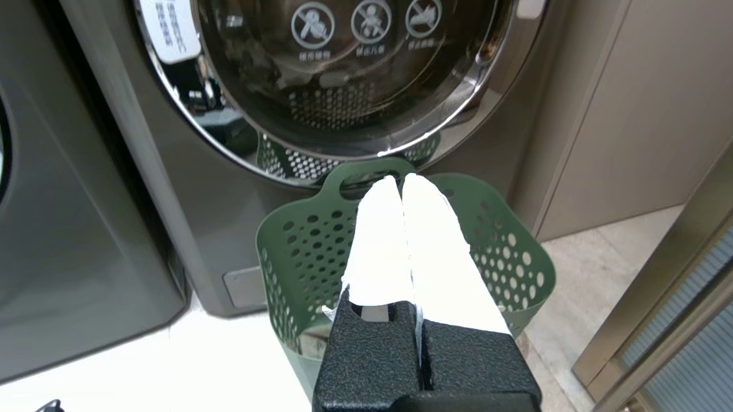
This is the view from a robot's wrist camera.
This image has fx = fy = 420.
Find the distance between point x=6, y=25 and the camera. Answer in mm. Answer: approx. 442 millimeters
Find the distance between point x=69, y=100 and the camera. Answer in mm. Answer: approx. 516 millimeters
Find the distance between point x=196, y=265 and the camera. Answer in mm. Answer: approx. 723 millimeters
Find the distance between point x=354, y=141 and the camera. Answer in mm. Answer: approx. 638 millimeters
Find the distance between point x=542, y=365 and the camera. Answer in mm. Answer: approx. 781 millimeters
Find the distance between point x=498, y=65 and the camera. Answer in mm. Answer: approx. 629 millimeters
